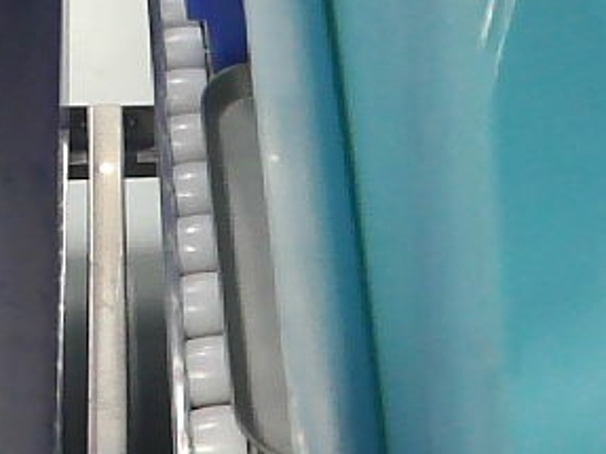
- What depth would a depth sensor at the camera report for pixel [421, 172]?
- The camera is 7.9 cm from pixel [421, 172].
- So how far away from us is pixel [264, 140] in this picture?
- Its depth is about 10.1 cm.
- Give me the direct distance from pixel [224, 134] to pixel [184, 385].
- 15.4 cm or so.
- From where the camera is, is pixel [224, 134] the more distant one compared to pixel [585, 231]? Answer yes or no.
- Yes
- Which is the closer of the two, pixel [465, 317] or pixel [184, 385]?
- The closer one is pixel [465, 317].
- From the camera's point of view, is pixel [191, 193] more than 30 cm away? Answer yes or no.
- Yes
